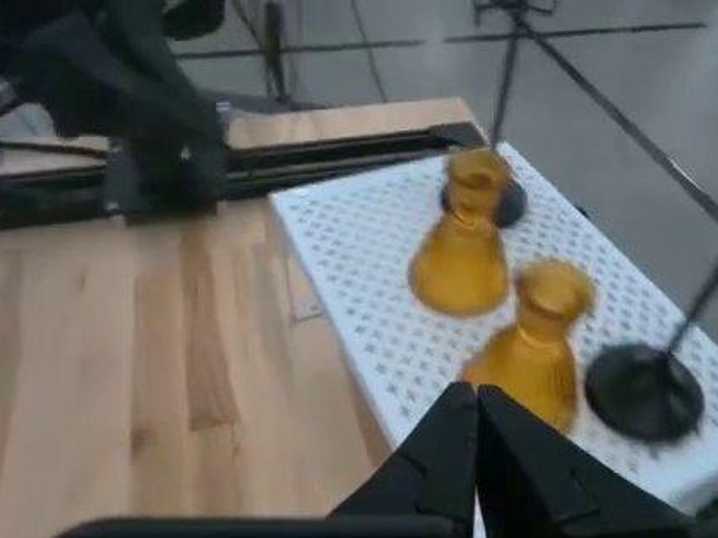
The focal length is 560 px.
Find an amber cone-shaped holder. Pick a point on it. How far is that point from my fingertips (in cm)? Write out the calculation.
Where the fingertips would meet: pixel (476, 406), depth: about 10.9 cm
Amber cone-shaped holder: pixel (458, 266), depth: about 34.9 cm
Forward = object depth - fingertip depth = 34.9 - 10.9 = 24.0 cm
Right of the fingertips: about 1.2 cm
Down from the fingertips: about -4.7 cm
Straight-line distance = sqrt(forward^2 + right^2 + down^2) = sqrt(24.0^2 + 1.2^2 + (-4.7)^2) = 24.5 cm
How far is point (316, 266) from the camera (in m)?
0.38
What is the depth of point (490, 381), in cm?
29.4
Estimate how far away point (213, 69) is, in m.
2.60
